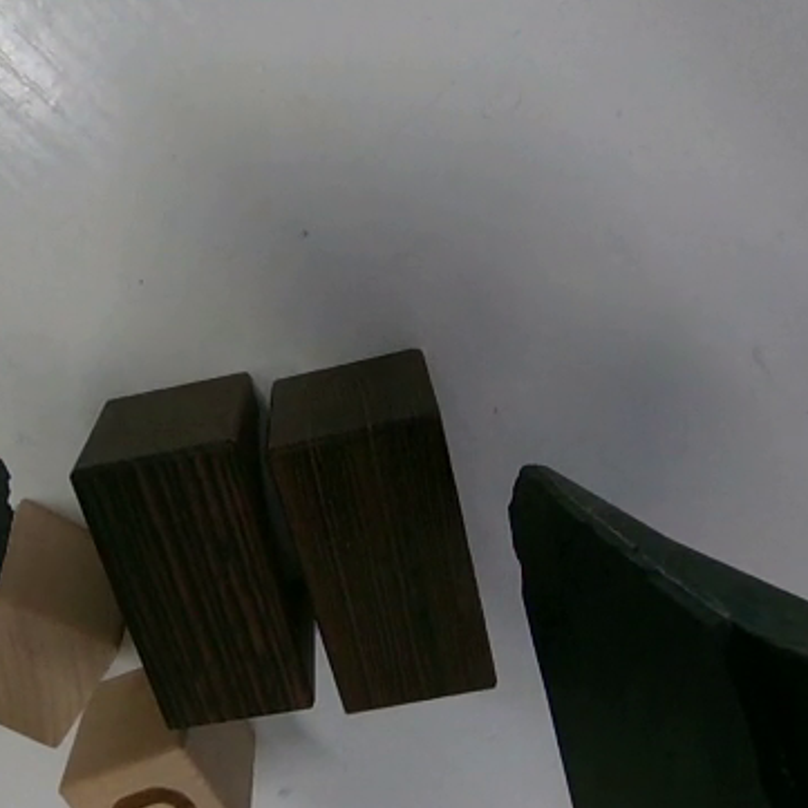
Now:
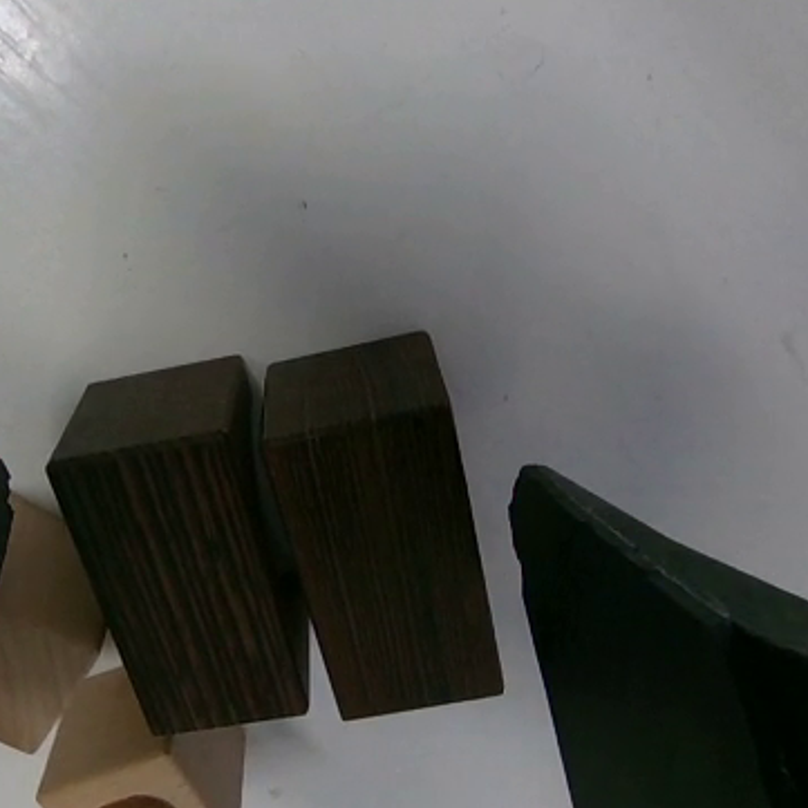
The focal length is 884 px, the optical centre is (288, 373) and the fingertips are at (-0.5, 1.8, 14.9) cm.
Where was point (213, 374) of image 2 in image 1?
[223, 390]
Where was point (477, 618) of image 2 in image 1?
[470, 616]
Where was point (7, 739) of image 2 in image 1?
[32, 734]
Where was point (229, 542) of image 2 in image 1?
[238, 544]
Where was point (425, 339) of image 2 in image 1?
[418, 356]
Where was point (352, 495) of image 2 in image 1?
[351, 499]
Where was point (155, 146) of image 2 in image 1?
[168, 181]
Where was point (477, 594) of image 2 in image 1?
[470, 593]
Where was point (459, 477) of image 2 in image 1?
[450, 484]
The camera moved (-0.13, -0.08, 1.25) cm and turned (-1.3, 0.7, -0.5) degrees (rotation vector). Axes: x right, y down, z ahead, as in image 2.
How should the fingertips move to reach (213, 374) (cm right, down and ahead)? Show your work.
Same point in image 1: (223, 390)
Lens distortion: small
Corrected for the turn = (223, 390) rotated by (1.3, -0.7, 0.5) degrees = (212, 369)
Disparity in y = 369 − 374 = -5 px, too small to triangulate
Estimated depth ≈ 15.2 cm
Right of the camera = (x − centre x) × depth ÷ focal length = (213 − 288) × 15.2 ÷ 884 = -1.3 cm
Down from the camera = (y − centre y) × depth ÷ focal length = (374 − 373) × 15.2 ÷ 884 = 0.0 cm
From the fingertips = (right, down, depth) − fingertips = (-1.3, 0.0, 15.2) − (-0.5, 1.8, 14.9) = (-0.8, -1.8, 0.3) cm
Between the fingers? no
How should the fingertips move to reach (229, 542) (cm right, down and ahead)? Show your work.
Same point in image 1: (238, 544)
Lens distortion: small
Corrected for the turn = (238, 544) rotated by (1.3, -0.7, 0.5) degrees = (226, 523)
Disparity in y = 523 − 542 = -19 px
Pixels from centre = 523 − 373 = 150 px
Depth = (focal length × move down − pixels from centre × move ahead) ÷ disparity = (884 × (-0.08) − 150 × 1.25) ÷ (-19) = (-70.72 − 187.5) ÷ (-19) = -258.22 ÷ (-19) = 13.6 cm
Right of the camera = (x − centre x) × depth ÷ focal length = (229 − 288) × 13.6 ÷ 884 = -0.9 cm
Down from the camera = (y − centre y) × depth ÷ focal length = (542 − 373) × 13.6 ÷ 884 = 2.6 cm
From the fingertips = (right, down, depth) − fingertips = (-0.9, 2.6, 13.6) − (-0.5, 1.8, 14.9) = (-0.4, 0.8, -1.3) cm
Between the fingers? yes
